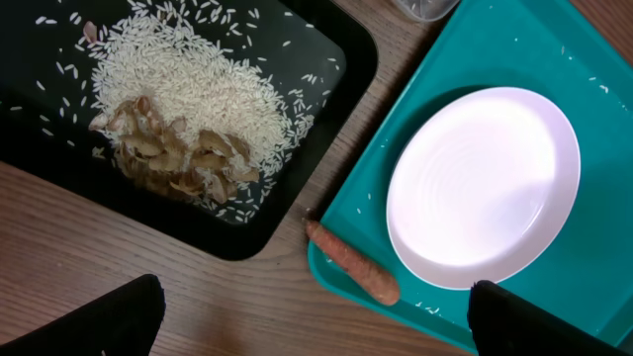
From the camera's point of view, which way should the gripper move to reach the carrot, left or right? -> Right
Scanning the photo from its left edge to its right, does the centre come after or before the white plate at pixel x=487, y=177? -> Before
